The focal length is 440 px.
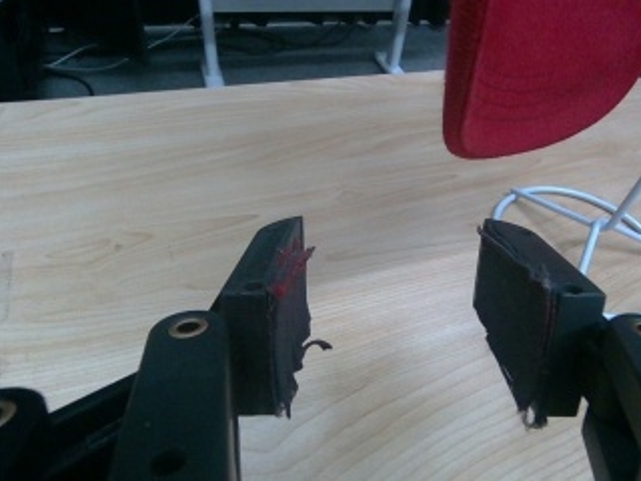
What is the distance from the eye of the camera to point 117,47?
1.487 metres

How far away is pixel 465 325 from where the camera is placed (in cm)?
26.4

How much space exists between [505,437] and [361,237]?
0.155 meters

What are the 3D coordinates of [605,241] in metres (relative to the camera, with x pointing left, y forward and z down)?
(-0.225, 0.325, 0.001)

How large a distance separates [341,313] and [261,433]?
0.083 m

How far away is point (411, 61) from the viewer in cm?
193.3

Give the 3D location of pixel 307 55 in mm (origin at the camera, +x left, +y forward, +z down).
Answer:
(52, 1865, -793)

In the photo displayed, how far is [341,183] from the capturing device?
1.155 feet

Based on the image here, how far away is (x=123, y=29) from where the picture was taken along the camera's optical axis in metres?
1.414

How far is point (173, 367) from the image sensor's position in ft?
0.203

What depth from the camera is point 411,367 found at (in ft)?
0.794

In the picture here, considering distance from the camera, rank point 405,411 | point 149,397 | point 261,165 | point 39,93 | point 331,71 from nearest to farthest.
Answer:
1. point 149,397
2. point 405,411
3. point 261,165
4. point 39,93
5. point 331,71

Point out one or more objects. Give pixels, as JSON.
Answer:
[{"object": "white rack", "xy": [617, 225]}]

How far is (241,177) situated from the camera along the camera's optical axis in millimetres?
349

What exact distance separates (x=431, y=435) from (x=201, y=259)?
0.571 feet

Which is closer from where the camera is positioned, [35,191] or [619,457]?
[619,457]

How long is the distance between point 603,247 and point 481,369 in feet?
0.536

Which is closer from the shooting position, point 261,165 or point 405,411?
point 405,411
